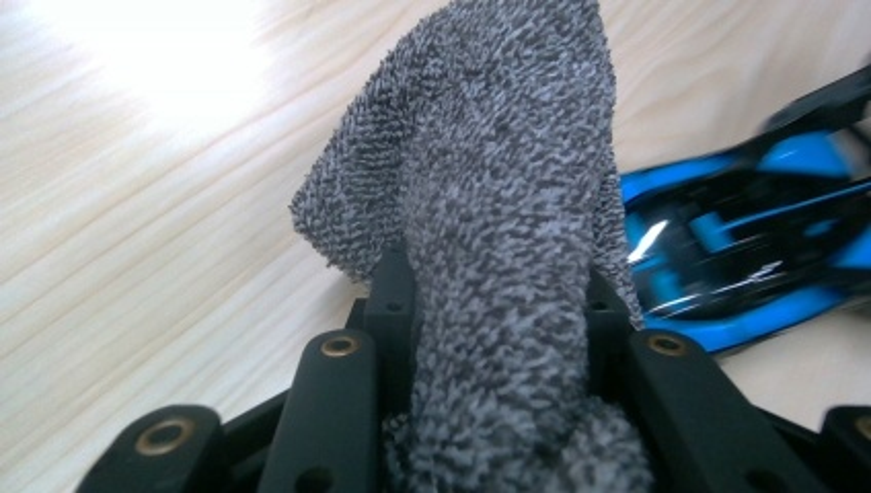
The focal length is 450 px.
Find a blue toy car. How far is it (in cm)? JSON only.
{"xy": [748, 216], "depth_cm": 13.2}
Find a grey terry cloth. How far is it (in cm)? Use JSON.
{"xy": [463, 169], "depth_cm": 7.5}
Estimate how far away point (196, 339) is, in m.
0.134
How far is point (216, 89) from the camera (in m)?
0.180
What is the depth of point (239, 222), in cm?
15.4
